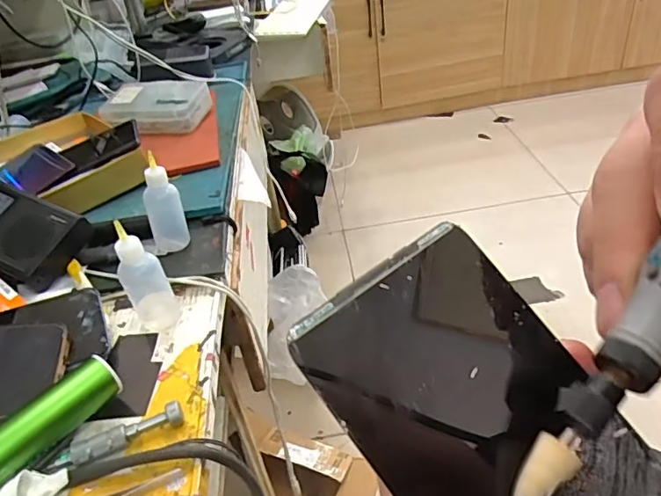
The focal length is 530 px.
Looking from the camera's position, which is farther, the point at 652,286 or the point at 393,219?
the point at 393,219

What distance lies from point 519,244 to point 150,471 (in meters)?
1.629

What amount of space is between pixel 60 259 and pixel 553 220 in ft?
5.621

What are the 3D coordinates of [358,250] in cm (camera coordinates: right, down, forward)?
(9.7, 0.8, 184.2)

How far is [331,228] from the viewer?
201.0 centimetres

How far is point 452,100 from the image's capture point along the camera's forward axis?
9.153 feet

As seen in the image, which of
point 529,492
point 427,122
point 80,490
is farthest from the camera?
point 427,122

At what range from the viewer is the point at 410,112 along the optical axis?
277.2 centimetres

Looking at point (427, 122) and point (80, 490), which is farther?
point (427, 122)

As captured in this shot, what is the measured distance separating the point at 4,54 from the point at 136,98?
2.033 feet

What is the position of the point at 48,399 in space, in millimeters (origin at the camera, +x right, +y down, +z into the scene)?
(-195, 105, 366)

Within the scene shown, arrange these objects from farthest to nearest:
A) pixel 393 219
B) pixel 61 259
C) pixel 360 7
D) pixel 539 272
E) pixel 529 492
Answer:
pixel 360 7 > pixel 393 219 > pixel 539 272 > pixel 61 259 > pixel 529 492

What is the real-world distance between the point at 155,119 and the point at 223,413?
1.440 ft

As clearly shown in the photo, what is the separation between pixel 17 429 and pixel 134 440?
7.5cm

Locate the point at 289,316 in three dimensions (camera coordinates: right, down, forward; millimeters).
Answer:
(-108, 180, 1395)

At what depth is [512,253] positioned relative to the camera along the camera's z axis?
68.72 inches

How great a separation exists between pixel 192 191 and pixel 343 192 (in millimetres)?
1577

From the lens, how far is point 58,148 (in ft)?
2.433

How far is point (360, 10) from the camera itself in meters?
2.444

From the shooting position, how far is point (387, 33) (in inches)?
99.65

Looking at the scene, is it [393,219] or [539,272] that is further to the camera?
[393,219]

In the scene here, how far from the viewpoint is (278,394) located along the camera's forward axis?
1.333 meters

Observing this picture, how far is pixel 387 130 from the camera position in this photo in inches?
105.52
